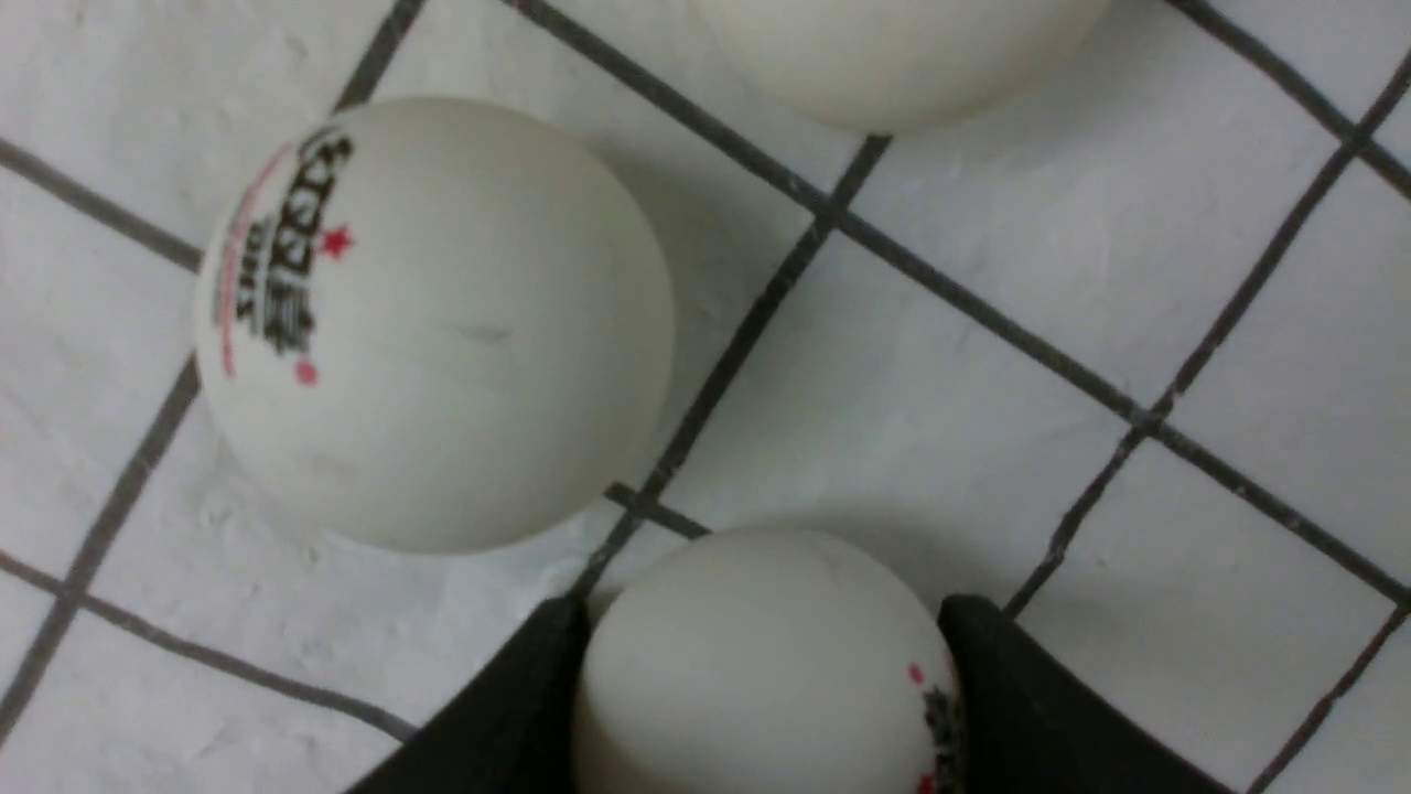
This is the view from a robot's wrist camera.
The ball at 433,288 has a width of 37 millimetres.
